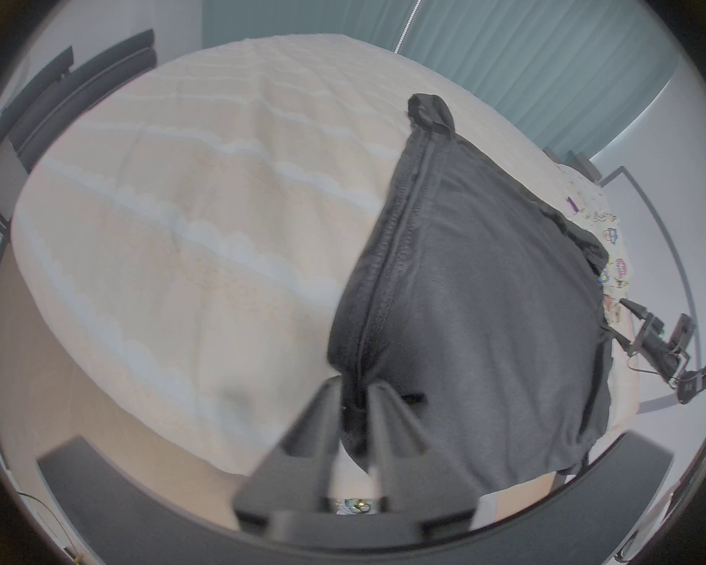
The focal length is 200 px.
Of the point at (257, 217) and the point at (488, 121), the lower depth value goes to the point at (257, 217).
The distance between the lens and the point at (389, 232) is 128 millimetres.
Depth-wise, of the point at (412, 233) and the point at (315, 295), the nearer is the point at (315, 295).
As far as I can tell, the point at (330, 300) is 104 millimetres from the camera.
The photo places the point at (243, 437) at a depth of 72 millimetres.
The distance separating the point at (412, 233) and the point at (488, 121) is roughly 662 millimetres.
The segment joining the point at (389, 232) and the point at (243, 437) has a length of 142 millimetres.
